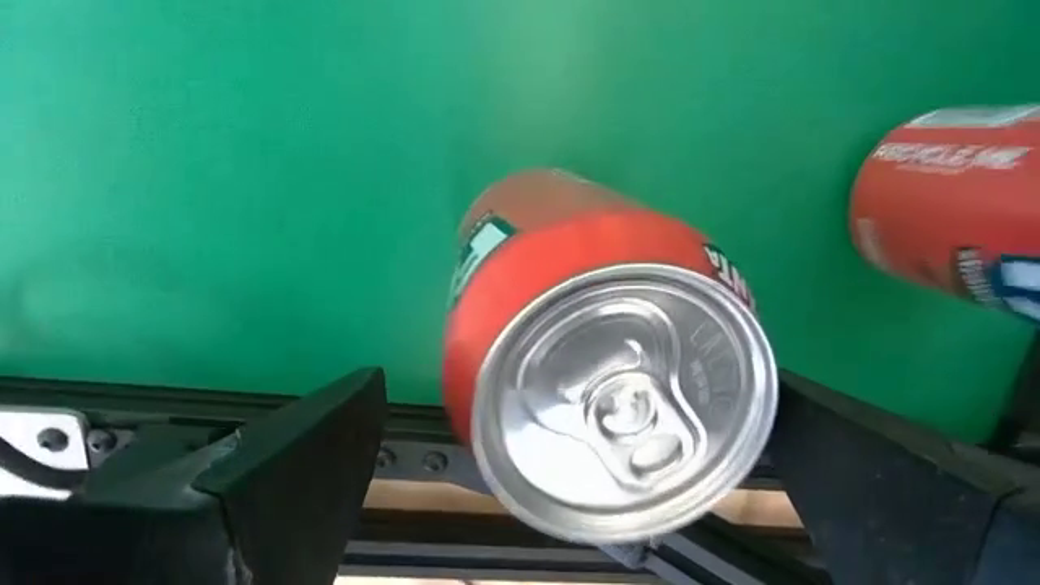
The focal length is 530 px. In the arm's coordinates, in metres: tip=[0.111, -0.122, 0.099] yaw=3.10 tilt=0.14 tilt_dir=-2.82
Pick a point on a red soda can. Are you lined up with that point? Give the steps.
Red soda can: pixel (610, 390)
Spot straight below the gripper: (573, 389)
Gap right in the picture ~ 0.003 m
Gap up in the picture ~ 0.008 m
Picture right, in the arm's axes = (cos(yaw), sin(yaw)) = (cos(3.10), sin(3.10)) = (-0.999, 0.042)
Picture up, in the arm's axes = (-sin(yaw), cos(yaw)) = (-0.042, -0.999)
Move = gap right * picture right + gap up * picture up = 0.003 * (-0.999, 0.042) + 0.008 * (-0.042, -0.999) = (-0.003, -0.008) m
New position = tip + move = (0.111, -0.122) + (-0.003, -0.008) = (0.108, -0.130) m
Distance to move = sqrt((-0.003)**2 + (-0.008)**2) = 0.009 m
Lined up (within 0.02 m)? 0.009 < 0.02, so yes
